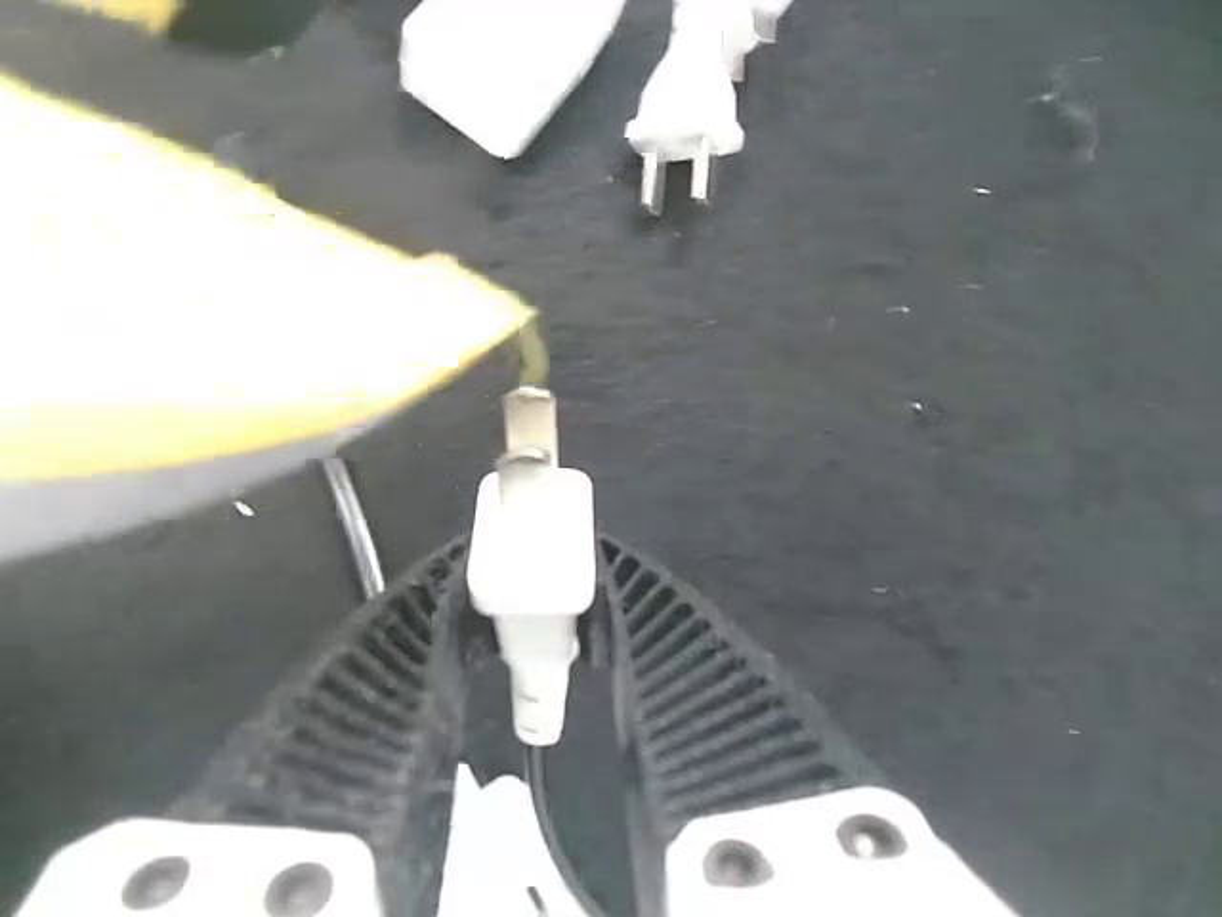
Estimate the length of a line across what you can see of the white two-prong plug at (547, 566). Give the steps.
Physical span ≈ 1.7 cm
Endpoints: (468, 555), (596, 573)
Apparent span = √((596 − 468)² + (573 − 555)²) = 129 px
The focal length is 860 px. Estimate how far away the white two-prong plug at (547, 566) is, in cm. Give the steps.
Distance from the camera = focal length × physical span / apparent span = 860 × 1.7 / 129 = 11.3 cm
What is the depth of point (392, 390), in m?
0.070
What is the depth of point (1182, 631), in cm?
21.5
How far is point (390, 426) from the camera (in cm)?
18.3
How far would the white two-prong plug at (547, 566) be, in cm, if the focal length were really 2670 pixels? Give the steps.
Distance from the camera = focal length × physical span / apparent span = 2670 × 1.7 / 129 = 35.2 cm
